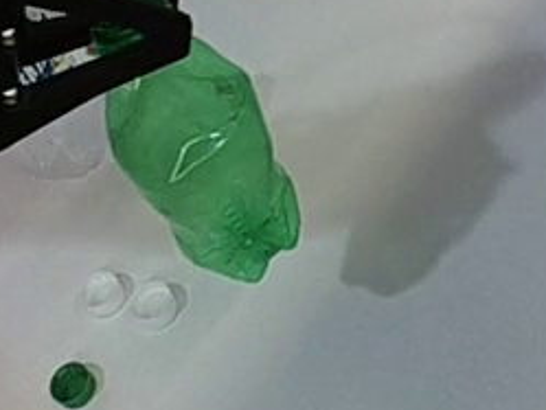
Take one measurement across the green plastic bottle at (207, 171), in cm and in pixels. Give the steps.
Actual size: about 5.5 cm
Opposite edges: (154, 205), (268, 134)
Apparent size = sqrt((268 - 154)^2 + (205 - 134)^2) = 134 px
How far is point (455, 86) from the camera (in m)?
0.571
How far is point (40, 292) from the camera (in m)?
0.516
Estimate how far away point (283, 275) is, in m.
0.483
